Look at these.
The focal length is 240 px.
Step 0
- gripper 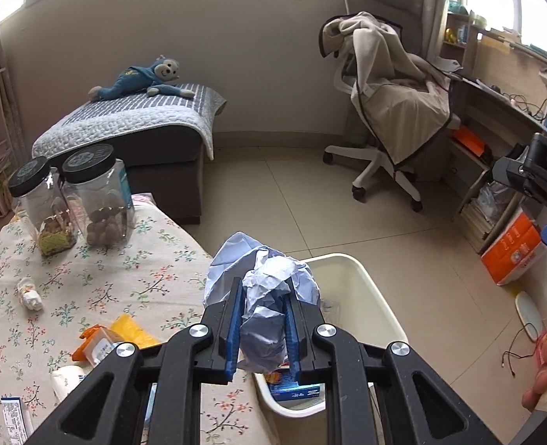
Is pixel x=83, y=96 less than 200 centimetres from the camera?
Yep
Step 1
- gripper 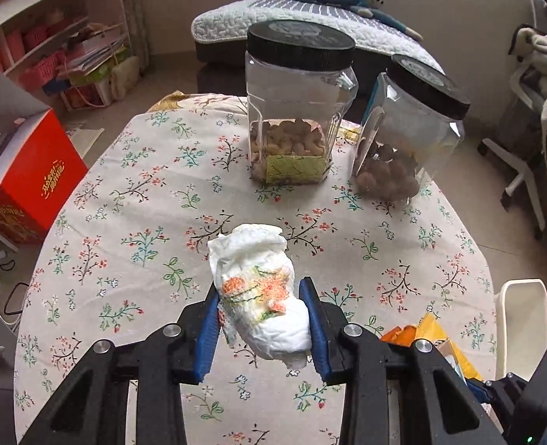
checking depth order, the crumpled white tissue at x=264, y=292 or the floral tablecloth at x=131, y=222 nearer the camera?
The crumpled white tissue
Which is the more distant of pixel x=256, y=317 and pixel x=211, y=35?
Pixel x=211, y=35
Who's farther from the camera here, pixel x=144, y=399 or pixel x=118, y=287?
Pixel x=118, y=287
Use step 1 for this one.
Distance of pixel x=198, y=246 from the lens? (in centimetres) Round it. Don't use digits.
Twenty-two centimetres
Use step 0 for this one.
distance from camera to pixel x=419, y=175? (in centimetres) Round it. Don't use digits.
One hundred twenty-four centimetres
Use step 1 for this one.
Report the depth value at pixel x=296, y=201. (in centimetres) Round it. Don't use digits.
Twenty-six centimetres
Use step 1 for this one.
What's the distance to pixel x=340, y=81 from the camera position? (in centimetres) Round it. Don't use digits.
Seventeen centimetres
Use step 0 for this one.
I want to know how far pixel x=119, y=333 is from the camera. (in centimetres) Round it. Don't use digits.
Twenty-four centimetres
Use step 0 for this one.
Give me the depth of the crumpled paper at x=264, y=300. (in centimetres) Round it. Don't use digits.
Ten centimetres
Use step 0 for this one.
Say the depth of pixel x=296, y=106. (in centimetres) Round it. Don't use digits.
One hundred eighteen centimetres
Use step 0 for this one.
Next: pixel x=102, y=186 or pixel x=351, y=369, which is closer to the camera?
Pixel x=351, y=369
